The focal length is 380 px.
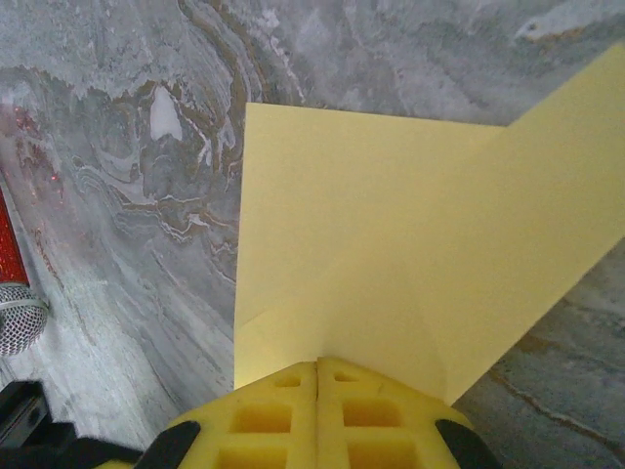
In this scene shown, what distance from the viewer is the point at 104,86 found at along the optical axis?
156 millimetres

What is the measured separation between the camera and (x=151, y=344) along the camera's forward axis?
0.167m

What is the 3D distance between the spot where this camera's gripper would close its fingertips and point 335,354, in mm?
8

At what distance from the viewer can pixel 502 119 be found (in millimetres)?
59

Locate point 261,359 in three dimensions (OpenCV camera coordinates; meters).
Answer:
(-0.016, 0.037, 0.113)

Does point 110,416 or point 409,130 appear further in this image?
point 110,416

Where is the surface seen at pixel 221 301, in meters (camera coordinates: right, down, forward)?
(-0.030, 0.021, 0.123)

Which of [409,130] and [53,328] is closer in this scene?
[409,130]

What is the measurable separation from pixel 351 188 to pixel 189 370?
0.106 meters

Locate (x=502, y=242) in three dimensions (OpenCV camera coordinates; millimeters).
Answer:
(32, 1, 64)

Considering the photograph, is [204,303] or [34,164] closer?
[204,303]

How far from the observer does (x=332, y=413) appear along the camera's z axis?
0.216 ft

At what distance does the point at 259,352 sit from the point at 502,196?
0.265 ft

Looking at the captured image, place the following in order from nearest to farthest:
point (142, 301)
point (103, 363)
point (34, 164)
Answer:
1. point (142, 301)
2. point (103, 363)
3. point (34, 164)

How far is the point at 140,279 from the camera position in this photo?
16.4 cm

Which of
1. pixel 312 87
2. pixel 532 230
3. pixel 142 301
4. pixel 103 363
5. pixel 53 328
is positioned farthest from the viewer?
pixel 53 328

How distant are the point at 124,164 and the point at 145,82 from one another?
3.9 centimetres

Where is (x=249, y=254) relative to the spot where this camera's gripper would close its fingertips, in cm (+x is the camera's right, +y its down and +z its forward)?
(-1.9, -3.0, 1.5)

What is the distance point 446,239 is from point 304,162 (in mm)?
37

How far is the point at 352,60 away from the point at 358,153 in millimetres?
18

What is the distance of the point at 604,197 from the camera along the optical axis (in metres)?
0.052

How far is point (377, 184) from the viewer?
3.03 inches

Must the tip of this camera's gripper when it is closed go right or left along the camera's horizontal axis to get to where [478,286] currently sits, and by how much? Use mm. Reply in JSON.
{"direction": "right", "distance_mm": 28}

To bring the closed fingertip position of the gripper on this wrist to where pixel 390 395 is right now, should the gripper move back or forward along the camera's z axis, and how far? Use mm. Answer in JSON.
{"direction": "back", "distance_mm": 21}

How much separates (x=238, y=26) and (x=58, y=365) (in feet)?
1.059

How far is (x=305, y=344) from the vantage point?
100 mm

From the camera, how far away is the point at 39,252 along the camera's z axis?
0.920ft
